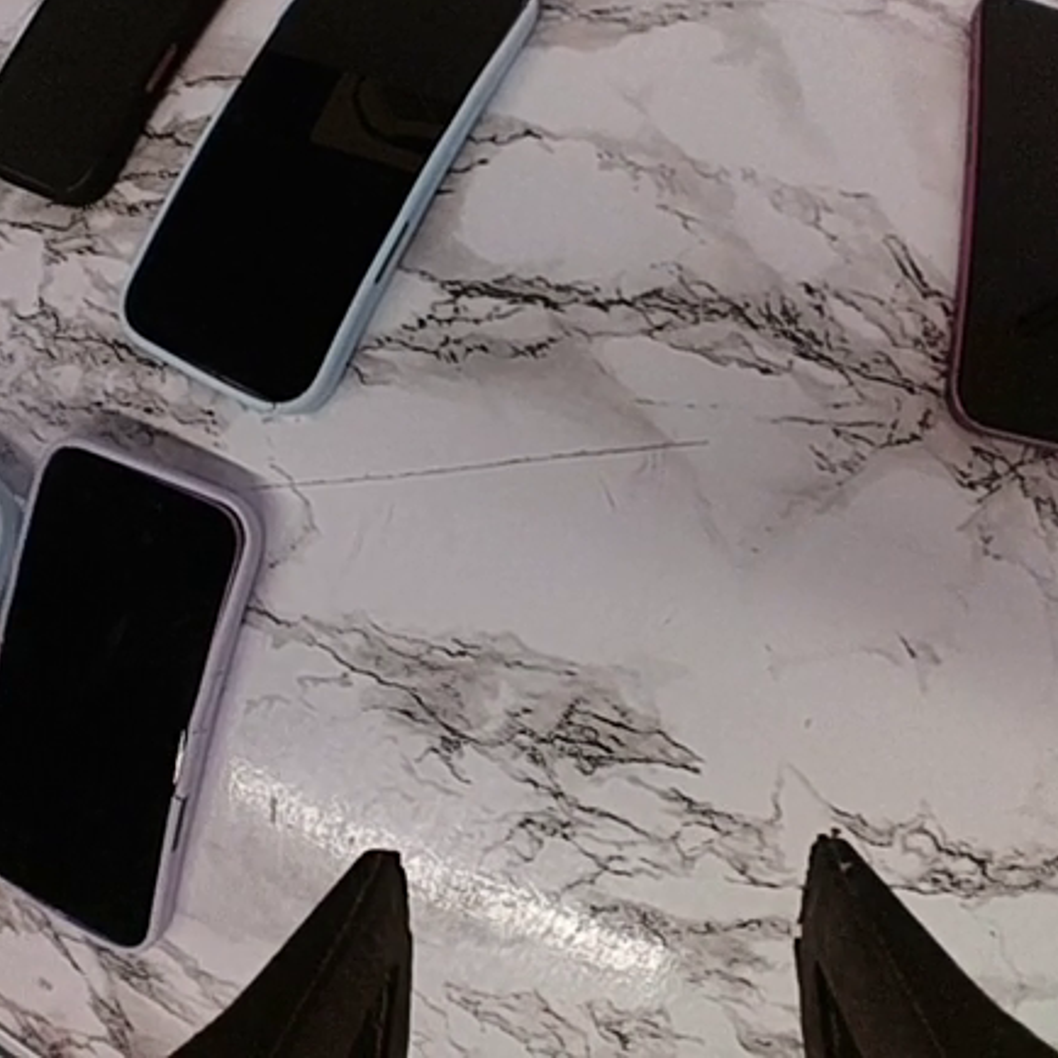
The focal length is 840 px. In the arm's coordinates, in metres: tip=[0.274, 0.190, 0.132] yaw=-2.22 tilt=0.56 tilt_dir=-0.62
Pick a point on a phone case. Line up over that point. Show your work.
Phone case: pixel (369, 291)
Where the gripper would land: (609, 712)
Error right in the image ≈ -0.062 m
Error up in the image ≈ 0.112 m
Image right, in the arm's axes = (cos(yaw), sin(yaw)) = (cos(-2.22), sin(-2.22)) = (-0.605, -0.797)
Image up, in the arm's axes = (-sin(yaw), cos(yaw)) = (0.797, -0.605)
Move = error right × image right + error up × image up = -0.062 × (-0.605, -0.797) + 0.112 × (0.797, -0.605) = (0.127, -0.018) m
Target = tip + move = (0.274, 0.190) + (0.127, -0.018) = (0.401, 0.172) m
Length of the move = √(0.127² + (-0.018)²) = 0.128 m
Lined up already (within 0.02 m)? 0.128 ≥ 0.02, so no
